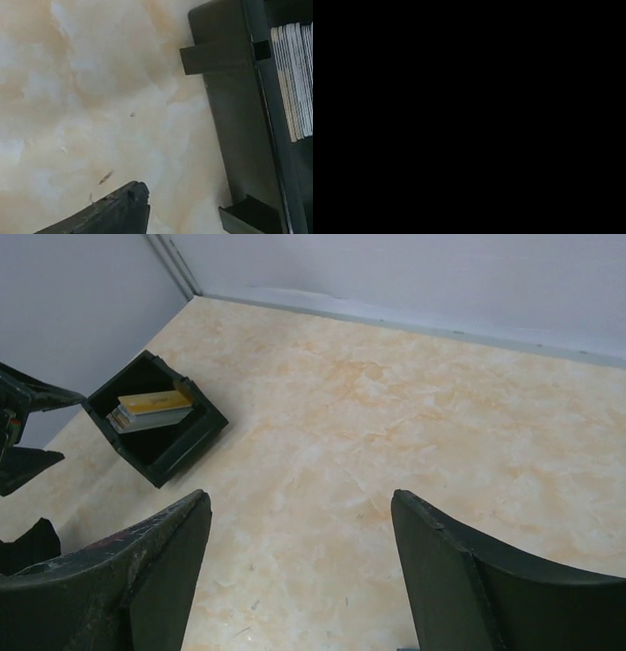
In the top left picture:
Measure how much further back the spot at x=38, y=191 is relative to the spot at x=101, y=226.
4.3 in
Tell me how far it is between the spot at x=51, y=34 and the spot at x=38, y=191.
2.8 in
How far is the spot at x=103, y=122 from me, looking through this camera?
9.0 in
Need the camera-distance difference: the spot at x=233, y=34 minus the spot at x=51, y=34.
-1.6 in
